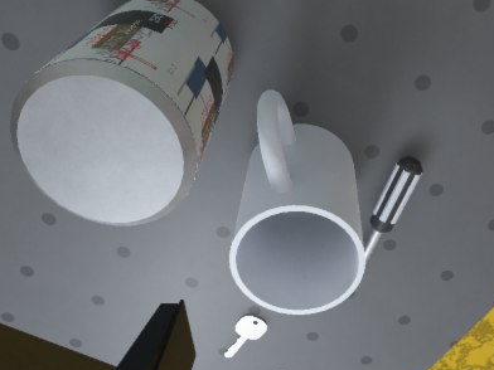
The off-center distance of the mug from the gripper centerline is 3.9 cm to the left.
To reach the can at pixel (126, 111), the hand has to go left.
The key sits 30.2 cm from the gripper's fingertips.
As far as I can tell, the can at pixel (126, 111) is 19.4 cm from the camera.
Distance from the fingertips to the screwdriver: 21.9 cm.
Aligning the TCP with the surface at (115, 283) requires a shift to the left.
